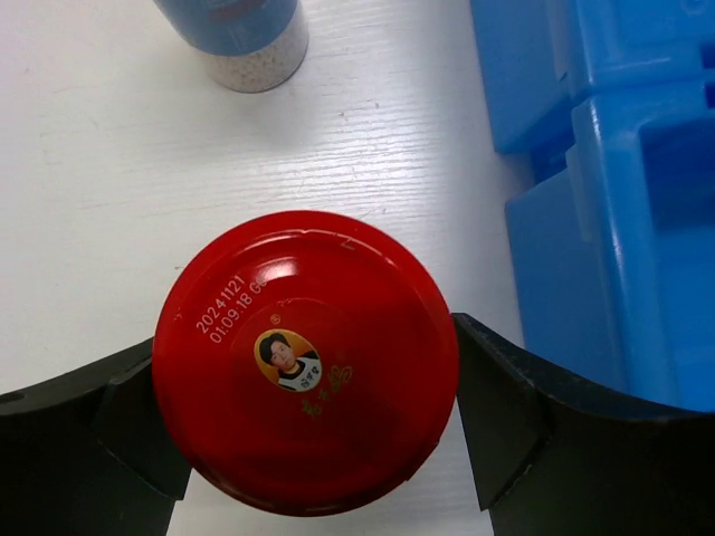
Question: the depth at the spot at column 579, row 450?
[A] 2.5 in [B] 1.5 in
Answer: [A]

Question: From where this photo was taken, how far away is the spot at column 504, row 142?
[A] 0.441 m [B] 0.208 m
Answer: [B]

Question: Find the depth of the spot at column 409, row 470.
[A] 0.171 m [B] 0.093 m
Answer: [B]

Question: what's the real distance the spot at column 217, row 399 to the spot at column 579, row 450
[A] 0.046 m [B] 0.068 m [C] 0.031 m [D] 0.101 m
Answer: [B]

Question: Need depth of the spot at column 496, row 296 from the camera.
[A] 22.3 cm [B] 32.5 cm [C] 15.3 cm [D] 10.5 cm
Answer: [A]

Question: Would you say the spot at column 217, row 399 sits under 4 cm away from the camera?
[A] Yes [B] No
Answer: [B]

